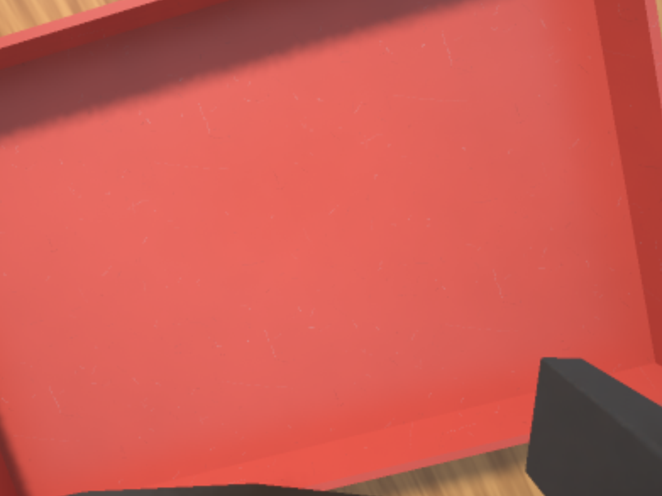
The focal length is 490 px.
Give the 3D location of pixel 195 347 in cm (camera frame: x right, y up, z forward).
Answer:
(-6.4, -4.6, 22.3)

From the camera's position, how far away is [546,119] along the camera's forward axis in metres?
0.221

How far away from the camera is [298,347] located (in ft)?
0.753

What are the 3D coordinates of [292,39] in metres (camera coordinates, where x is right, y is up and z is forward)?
(-0.017, 0.088, 0.199)

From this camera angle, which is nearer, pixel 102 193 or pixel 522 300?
pixel 102 193

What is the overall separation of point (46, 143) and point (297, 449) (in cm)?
18.3

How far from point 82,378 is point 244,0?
0.609 ft

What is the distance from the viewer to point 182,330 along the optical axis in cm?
22.1

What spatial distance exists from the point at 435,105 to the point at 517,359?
0.402 ft

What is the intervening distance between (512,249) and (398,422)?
96 mm

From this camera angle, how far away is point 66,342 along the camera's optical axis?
0.705 feet

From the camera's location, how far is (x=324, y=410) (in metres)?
0.238

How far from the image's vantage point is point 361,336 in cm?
23.2

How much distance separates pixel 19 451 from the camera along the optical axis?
0.224m

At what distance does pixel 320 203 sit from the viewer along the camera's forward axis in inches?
8.50
